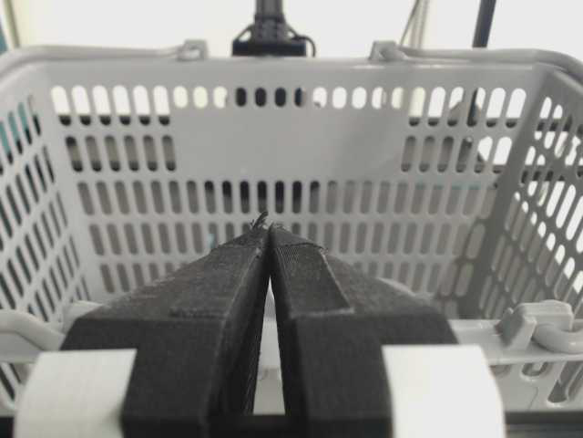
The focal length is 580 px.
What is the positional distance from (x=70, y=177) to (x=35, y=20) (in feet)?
2.14

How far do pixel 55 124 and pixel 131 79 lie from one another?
0.08 meters

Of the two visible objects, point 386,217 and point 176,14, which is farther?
point 176,14

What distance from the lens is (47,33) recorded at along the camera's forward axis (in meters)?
1.02

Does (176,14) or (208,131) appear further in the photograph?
(176,14)

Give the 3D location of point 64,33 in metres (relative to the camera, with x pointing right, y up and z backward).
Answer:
(-0.382, 0.320, -1.017)

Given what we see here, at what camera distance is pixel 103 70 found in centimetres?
41.2

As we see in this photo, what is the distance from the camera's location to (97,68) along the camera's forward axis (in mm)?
410

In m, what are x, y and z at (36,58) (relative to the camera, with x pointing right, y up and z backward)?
(-0.170, 0.109, -0.402)

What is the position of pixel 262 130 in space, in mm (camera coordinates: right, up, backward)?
(-14, 67, -459)

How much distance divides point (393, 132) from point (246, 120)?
0.387ft

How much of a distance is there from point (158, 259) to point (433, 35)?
742 millimetres

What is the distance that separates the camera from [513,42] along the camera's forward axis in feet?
3.49

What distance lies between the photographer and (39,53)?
401 mm

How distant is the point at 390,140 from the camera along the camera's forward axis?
0.47 metres

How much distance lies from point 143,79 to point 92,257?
20.2cm

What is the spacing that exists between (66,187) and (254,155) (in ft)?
0.52

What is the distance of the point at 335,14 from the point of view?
1.02 meters

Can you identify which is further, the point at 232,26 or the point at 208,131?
the point at 232,26

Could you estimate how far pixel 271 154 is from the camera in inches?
18.61

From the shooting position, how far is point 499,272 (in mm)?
527
